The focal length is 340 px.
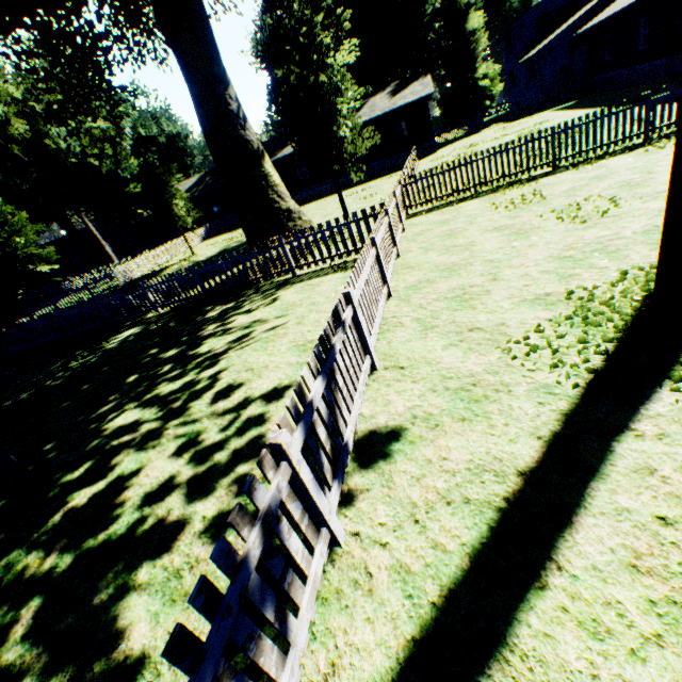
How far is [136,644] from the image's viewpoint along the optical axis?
2.82 m

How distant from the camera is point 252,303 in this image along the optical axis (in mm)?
10133

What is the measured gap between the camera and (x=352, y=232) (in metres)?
10.1

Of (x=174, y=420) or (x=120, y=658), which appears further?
(x=174, y=420)

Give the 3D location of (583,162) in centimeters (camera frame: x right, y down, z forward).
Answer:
(775, -571, 1091)

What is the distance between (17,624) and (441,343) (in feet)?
18.6

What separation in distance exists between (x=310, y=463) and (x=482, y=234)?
7588 millimetres

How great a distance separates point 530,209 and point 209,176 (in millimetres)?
43899

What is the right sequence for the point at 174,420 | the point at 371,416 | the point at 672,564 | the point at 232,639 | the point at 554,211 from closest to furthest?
the point at 232,639 < the point at 672,564 < the point at 371,416 < the point at 174,420 < the point at 554,211

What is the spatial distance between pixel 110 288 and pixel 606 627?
29.7 meters

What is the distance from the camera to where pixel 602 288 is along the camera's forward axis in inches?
190

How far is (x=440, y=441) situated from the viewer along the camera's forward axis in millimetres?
3514

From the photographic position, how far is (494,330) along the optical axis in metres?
4.82

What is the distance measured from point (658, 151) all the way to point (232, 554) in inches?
525

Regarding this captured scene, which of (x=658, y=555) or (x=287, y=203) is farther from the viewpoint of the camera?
(x=287, y=203)

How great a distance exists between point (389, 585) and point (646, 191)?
9170mm

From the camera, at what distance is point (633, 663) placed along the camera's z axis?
184cm

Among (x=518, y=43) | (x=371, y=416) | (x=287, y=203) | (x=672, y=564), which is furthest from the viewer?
(x=518, y=43)

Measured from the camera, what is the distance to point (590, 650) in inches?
75.9

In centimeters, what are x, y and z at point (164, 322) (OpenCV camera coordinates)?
(-609, -64, 1177)

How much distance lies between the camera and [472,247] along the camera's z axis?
786 centimetres

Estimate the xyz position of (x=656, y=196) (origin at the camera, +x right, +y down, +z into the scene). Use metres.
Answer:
(6.31, -2.88, 6.81)

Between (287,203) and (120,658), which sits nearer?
(120,658)
